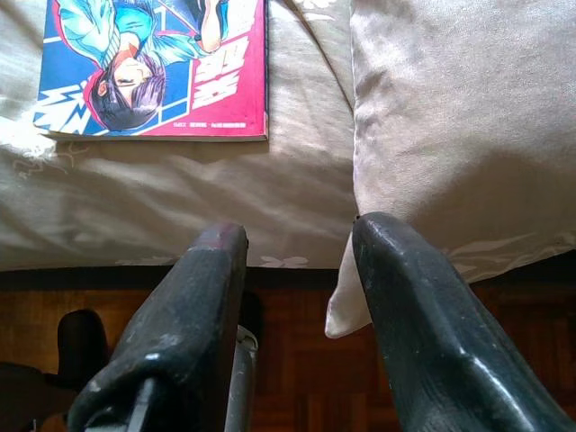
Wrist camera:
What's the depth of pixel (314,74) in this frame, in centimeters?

25.5 cm

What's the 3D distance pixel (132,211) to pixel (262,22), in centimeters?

17.1 cm

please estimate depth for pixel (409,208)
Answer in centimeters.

18.2 cm

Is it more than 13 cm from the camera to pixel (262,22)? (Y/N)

Y

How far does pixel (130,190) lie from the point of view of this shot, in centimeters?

26.6 cm

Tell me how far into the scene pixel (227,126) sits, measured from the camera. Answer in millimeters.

250 mm

